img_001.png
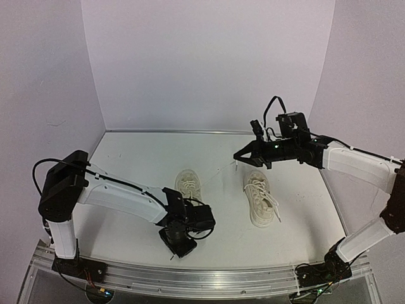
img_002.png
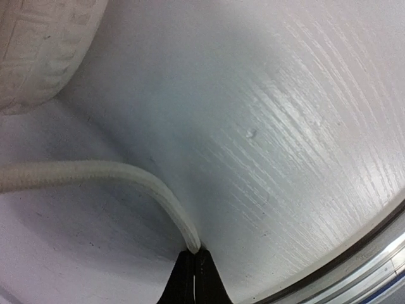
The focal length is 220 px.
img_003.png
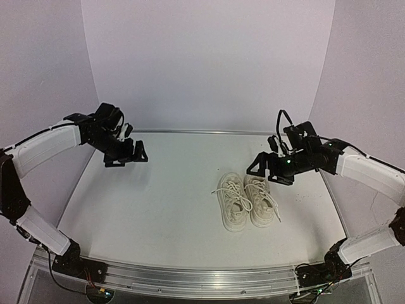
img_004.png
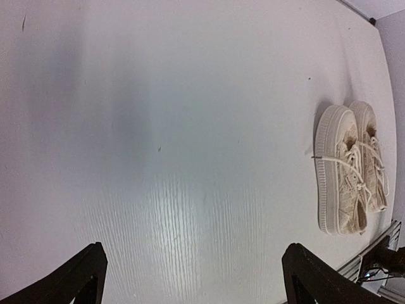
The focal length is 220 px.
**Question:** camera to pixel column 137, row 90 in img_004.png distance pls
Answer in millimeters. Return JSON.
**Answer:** {"estimate_mm": 247}

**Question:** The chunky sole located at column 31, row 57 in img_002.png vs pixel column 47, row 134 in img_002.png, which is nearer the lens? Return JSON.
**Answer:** {"estimate": "chunky sole located at column 31, row 57 in img_002.png"}

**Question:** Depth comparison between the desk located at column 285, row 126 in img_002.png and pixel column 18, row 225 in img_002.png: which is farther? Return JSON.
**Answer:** {"estimate": "pixel column 18, row 225 in img_002.png"}

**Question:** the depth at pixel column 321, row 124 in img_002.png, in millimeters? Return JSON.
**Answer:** {"estimate_mm": 66}

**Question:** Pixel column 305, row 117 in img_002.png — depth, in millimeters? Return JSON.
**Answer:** {"estimate_mm": 65}

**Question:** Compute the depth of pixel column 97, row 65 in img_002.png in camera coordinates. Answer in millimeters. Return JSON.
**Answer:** {"estimate_mm": 62}

